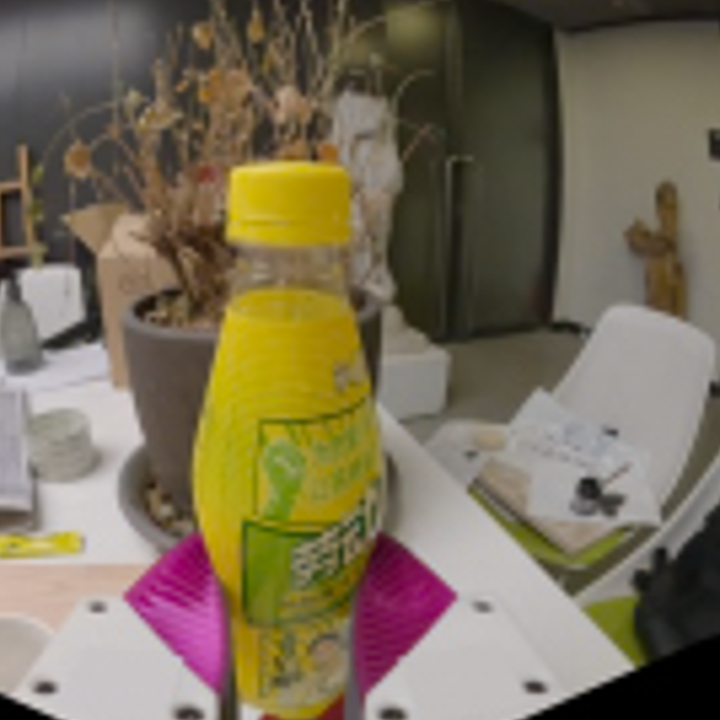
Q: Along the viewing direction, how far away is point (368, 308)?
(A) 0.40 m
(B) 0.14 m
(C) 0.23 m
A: A
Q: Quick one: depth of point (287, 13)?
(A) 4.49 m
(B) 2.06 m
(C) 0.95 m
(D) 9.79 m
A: B
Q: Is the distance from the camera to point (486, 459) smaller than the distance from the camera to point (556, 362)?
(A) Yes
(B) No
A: A
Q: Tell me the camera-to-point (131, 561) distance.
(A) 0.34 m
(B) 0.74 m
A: A
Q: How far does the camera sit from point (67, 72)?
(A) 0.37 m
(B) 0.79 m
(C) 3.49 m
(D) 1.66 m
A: D
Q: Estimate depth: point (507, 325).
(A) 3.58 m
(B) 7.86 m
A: A
